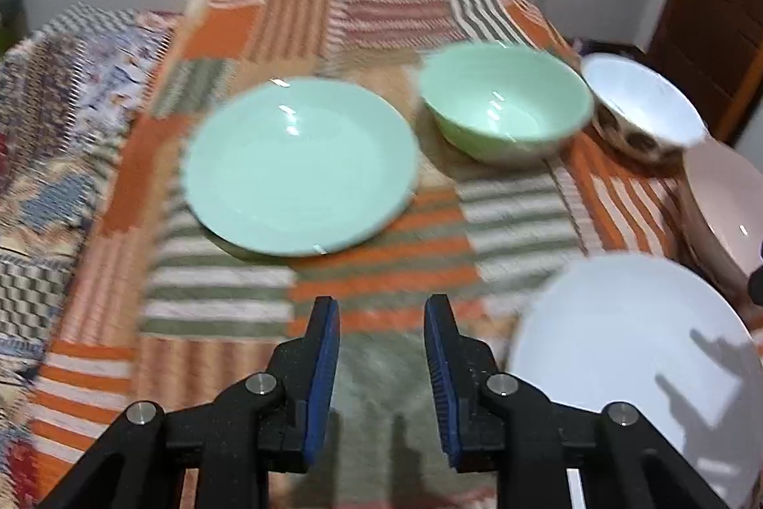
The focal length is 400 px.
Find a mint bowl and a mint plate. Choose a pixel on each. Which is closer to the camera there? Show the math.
Mint bowl: pixel (506, 109), depth: about 36.5 cm
Mint plate: pixel (299, 165), depth: about 32.2 cm
Depths: 32.2 < 36.5
Answer: mint plate
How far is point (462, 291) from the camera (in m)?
0.244
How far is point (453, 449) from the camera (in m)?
0.067
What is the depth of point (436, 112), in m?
0.293
